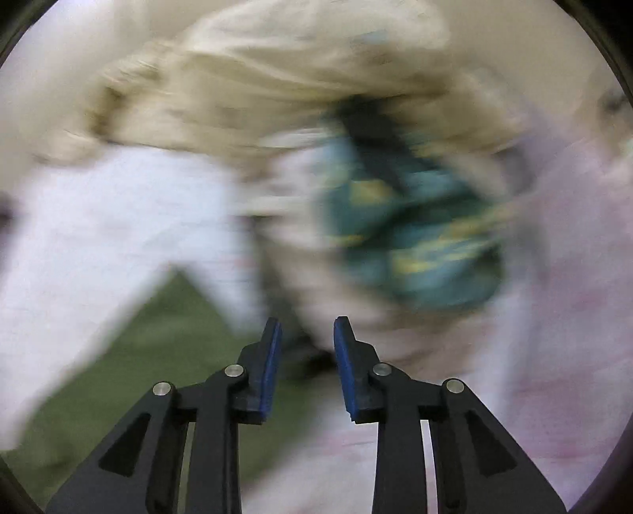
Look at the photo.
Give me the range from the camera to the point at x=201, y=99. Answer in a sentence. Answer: The camera sees the point at x=201, y=99 at a depth of 11.8 in.
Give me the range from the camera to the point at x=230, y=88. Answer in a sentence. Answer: The camera sees the point at x=230, y=88 at a depth of 10.3 in.
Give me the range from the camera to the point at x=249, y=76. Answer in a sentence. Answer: The camera sees the point at x=249, y=76 at a depth of 9.3 in.
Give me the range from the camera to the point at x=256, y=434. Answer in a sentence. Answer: The camera sees the point at x=256, y=434 at a depth of 6.2 in.
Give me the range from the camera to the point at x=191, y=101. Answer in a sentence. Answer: The camera sees the point at x=191, y=101 at a depth of 12.3 in.
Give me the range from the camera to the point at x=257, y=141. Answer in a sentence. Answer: The camera sees the point at x=257, y=141 at a depth of 12.2 in.
